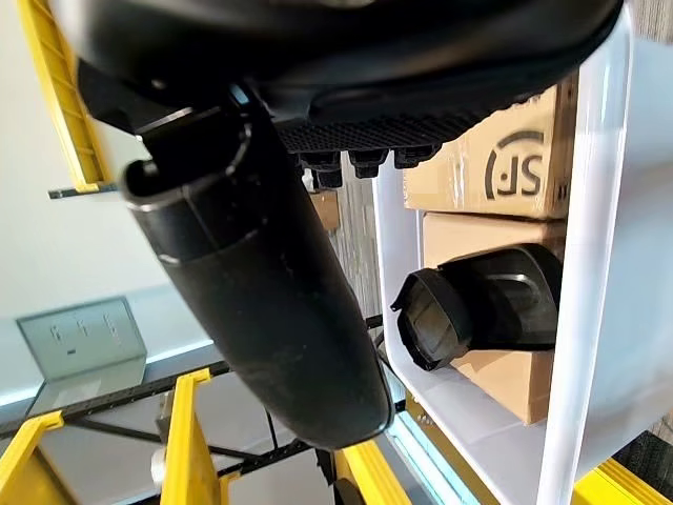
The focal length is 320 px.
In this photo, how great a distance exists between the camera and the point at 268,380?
7.1 cm

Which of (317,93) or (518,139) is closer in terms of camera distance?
(317,93)

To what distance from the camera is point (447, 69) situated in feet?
0.18

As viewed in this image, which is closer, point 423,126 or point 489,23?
point 489,23

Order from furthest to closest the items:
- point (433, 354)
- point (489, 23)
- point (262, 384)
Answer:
1. point (433, 354)
2. point (262, 384)
3. point (489, 23)

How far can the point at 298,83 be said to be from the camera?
5.6 cm

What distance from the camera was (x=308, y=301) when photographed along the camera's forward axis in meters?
0.07

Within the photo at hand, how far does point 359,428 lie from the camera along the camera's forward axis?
0.266ft

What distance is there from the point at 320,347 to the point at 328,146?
0.05 m

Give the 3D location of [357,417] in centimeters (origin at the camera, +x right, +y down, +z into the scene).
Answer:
(0.6, 3.8, 7.9)

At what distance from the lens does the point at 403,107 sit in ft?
0.21

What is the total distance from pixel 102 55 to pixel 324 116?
0.04m

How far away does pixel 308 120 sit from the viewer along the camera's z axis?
0.227 ft

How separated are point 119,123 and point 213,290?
34 millimetres

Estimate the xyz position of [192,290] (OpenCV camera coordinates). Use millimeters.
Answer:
(-27, 5, 60)

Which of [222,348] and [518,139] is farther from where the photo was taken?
[518,139]

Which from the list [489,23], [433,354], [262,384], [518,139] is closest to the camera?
[489,23]

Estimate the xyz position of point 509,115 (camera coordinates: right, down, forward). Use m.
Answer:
(0.181, -0.152, 0.331)

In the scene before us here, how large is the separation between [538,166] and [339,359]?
0.34 m

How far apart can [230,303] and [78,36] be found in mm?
47

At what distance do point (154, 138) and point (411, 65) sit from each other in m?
0.04

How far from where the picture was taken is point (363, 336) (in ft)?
0.26

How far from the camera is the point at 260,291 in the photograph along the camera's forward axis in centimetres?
6.1
